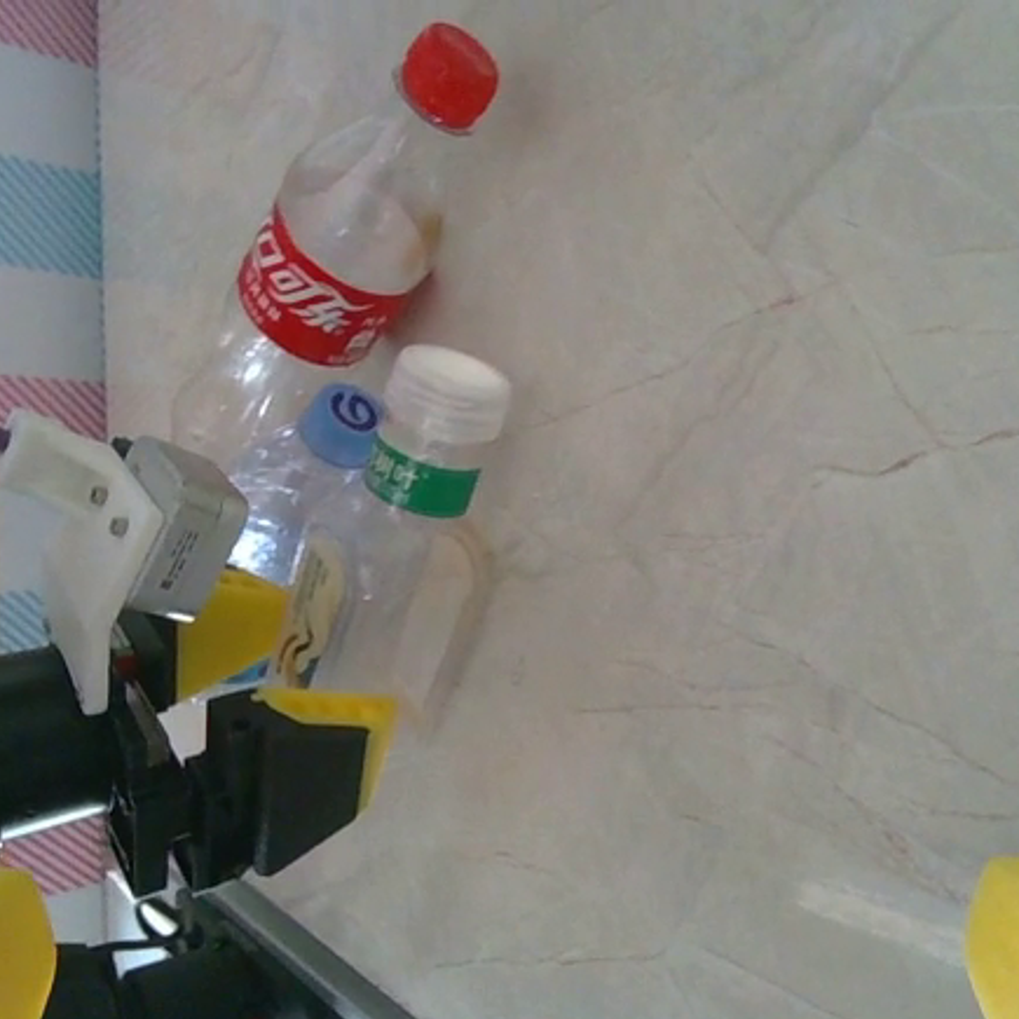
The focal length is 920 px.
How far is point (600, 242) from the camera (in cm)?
29.2
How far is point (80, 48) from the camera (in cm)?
76.2
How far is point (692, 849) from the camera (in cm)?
27.4
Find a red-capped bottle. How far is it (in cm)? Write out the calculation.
Position in the image: (347, 240)
Edges: (270, 213), (418, 284)
Size in the image = sqrt((418 - 270)^2 + (284 - 213)^2) = 164 px
Actual size: about 5.9 cm
Depth = focal length * actual size / size in the image = 920 * 5.9 / 164 = 33.1 cm
